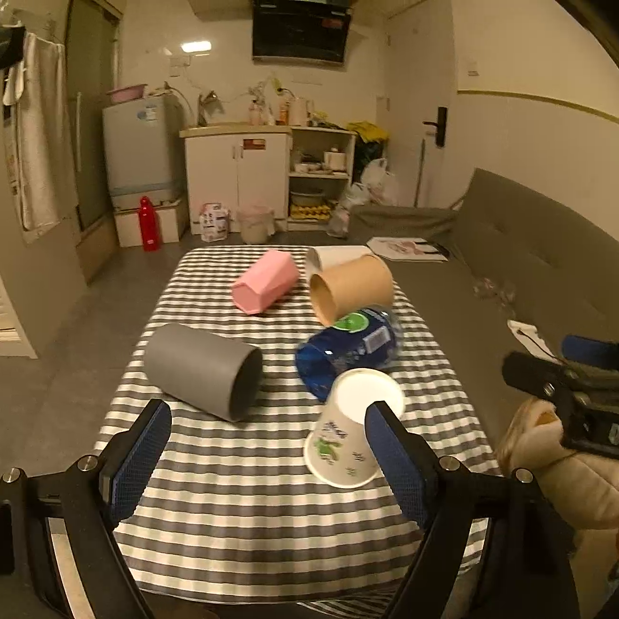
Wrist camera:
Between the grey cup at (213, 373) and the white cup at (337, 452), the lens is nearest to the white cup.
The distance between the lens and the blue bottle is 10 inches.
